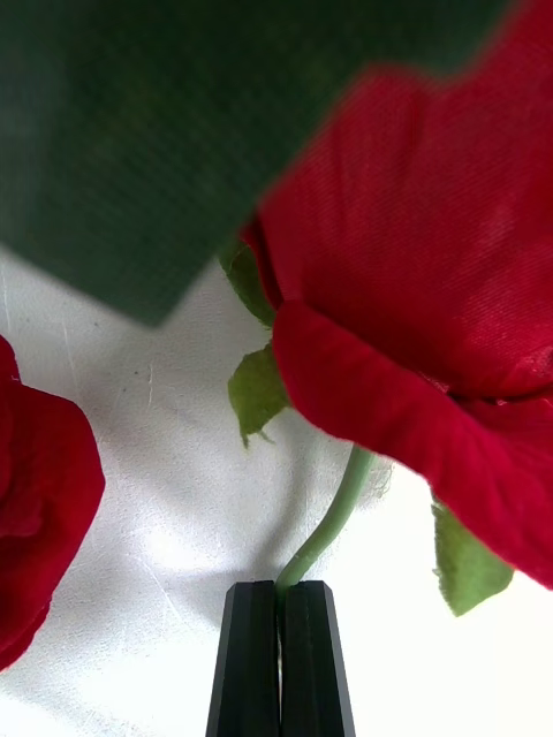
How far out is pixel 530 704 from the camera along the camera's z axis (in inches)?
4.38

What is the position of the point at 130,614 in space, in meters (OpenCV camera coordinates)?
(-0.030, 0.053, 0.098)

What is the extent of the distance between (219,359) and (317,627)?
0.056m

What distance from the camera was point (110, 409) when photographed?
0.092 m

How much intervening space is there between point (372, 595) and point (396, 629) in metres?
0.011

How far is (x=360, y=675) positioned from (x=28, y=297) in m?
0.111

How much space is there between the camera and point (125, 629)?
0.321 ft

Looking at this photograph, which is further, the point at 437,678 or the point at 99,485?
the point at 437,678

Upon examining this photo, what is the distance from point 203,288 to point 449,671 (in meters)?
0.107

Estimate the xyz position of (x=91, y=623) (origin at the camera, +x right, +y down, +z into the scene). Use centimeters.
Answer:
(-3.9, 5.5, 9.7)

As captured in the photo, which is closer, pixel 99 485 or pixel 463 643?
pixel 99 485

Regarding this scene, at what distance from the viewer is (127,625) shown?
9.8 centimetres

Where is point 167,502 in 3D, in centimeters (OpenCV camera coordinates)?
(-2.2, 2.8, 9.6)

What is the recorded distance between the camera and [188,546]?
0.320 ft

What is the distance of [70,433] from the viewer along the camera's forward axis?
80 mm

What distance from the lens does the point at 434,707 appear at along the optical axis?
0.356 feet

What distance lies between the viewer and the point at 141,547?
0.316ft

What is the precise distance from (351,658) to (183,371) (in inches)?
3.04

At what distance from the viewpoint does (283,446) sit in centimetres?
9.7
